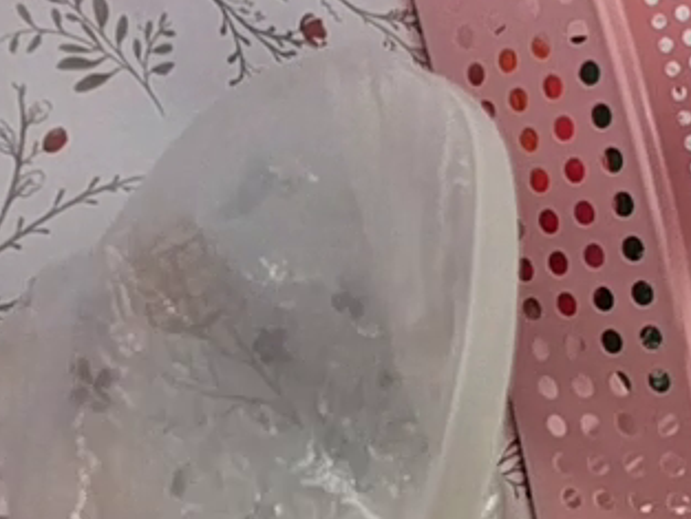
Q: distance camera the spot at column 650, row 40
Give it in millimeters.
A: 404mm
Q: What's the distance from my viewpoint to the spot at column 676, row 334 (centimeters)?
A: 21.9cm
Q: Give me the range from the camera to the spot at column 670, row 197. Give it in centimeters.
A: 40.6cm
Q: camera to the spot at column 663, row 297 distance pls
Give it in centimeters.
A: 22.2cm
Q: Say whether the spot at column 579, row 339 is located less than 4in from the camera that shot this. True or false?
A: false
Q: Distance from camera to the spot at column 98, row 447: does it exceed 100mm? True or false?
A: true
